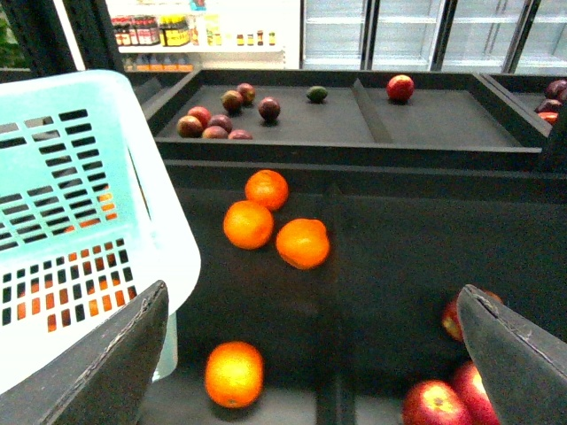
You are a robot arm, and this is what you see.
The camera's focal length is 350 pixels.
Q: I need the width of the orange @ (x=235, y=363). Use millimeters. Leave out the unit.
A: 74
